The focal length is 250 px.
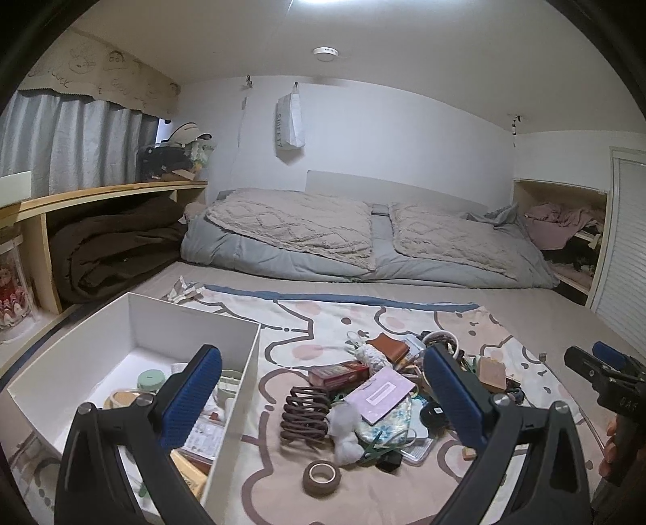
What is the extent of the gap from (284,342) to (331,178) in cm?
99.4

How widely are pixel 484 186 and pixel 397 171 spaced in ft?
2.057

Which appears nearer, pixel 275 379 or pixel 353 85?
pixel 275 379

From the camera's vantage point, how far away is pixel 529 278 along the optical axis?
95.5 centimetres

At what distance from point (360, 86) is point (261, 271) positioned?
1.121 m

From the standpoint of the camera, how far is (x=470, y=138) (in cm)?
114.7

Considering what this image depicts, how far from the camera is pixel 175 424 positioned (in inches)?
2.51

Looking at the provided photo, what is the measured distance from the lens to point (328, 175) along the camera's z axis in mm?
1236

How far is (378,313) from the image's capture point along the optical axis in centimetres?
63.0

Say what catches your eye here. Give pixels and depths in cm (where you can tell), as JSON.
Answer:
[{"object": "lilac card", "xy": [380, 394], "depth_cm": 33.5}, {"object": "wooden shelf", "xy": [101, 194]}, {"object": "patterned blanket", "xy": [323, 319], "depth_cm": 59.4}, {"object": "cupboard", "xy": [571, 250]}, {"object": "brown coil hair clip", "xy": [305, 414], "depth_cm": 29.1}, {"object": "white box", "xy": [226, 323], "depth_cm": 36.3}]

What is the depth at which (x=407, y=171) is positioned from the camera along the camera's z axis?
123.5 centimetres

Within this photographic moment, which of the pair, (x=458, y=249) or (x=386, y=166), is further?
(x=386, y=166)

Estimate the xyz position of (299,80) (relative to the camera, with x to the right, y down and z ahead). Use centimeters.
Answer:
(-11.4, -106.2, 102.8)

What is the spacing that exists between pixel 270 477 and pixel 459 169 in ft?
5.278

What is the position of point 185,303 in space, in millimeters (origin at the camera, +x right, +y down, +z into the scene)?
(-346, 66, 565)

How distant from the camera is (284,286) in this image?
831 millimetres

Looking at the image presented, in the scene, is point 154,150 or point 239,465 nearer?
point 239,465

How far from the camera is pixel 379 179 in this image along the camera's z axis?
4.095 feet
